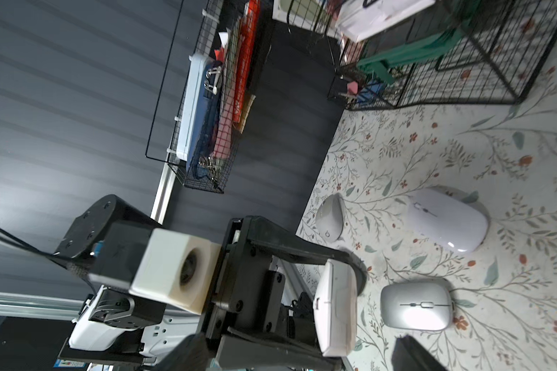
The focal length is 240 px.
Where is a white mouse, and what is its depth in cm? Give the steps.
Location: (439, 217)
Edge pixels: (410, 203), (483, 239)
Size in pixels = √((483 - 410)² + (239 - 203)²) = 81 px
True size ≈ 10.2 cm
Distance = focal length × true size / size in pixels = 240 × 10.2 / 81 = 30.2 cm
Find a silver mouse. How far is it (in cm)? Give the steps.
Location: (416, 303)
Edge pixels: (380, 306), (452, 306)
Size in pixels = 452 - 380 = 72 px
True size ≈ 9.9 cm
Distance = focal length × true size / size in pixels = 240 × 9.9 / 72 = 33.0 cm
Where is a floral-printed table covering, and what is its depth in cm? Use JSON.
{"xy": [549, 163], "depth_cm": 24.7}
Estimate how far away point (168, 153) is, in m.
0.57
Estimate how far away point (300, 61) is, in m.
0.62
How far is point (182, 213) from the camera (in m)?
0.65
